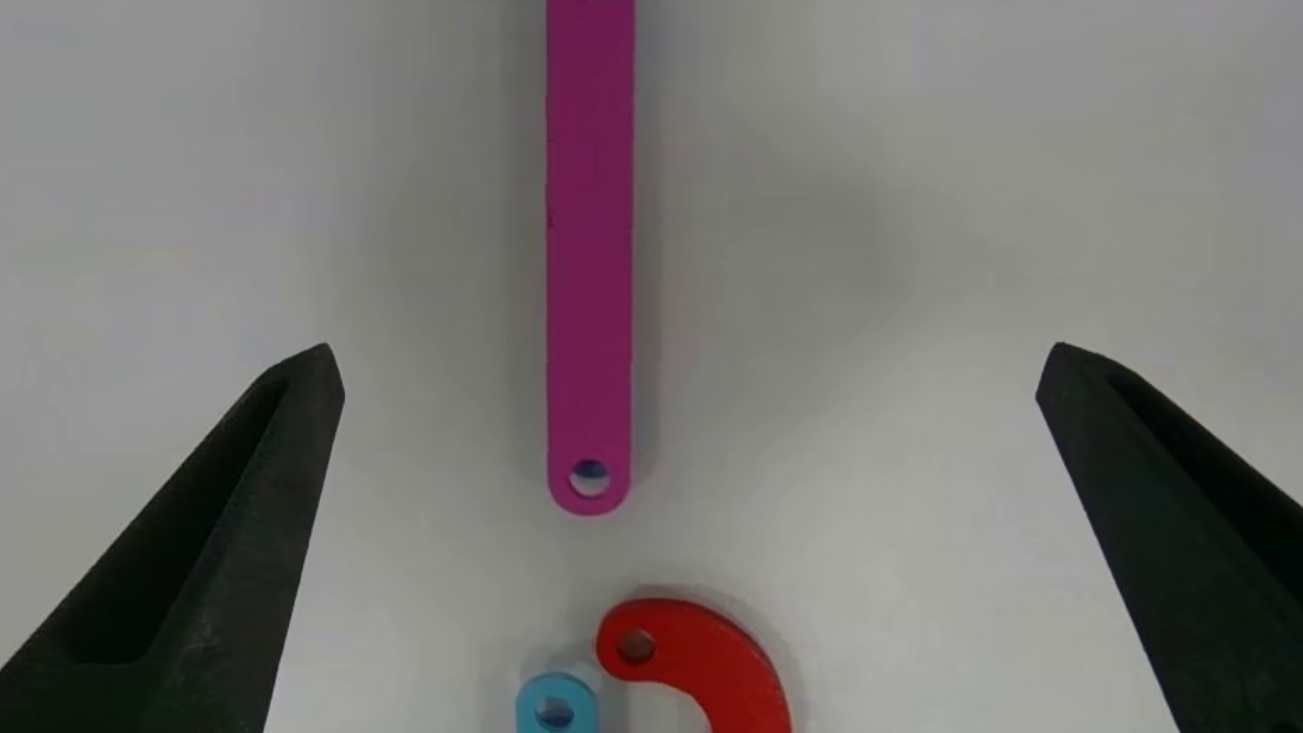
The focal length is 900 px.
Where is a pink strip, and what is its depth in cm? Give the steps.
Pixel: (585, 16)
Edges: (548, 223), (631, 223)
Size in the image = 631 - 548 = 83 px
Real size ≈ 1.9 cm
Depth = focal length × real size / size in the image = 900 × 1.9 / 83 = 20.6 cm
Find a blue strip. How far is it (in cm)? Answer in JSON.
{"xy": [555, 707], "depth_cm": 22.7}
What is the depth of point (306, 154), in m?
0.219
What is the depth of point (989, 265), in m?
0.212
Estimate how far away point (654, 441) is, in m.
0.223
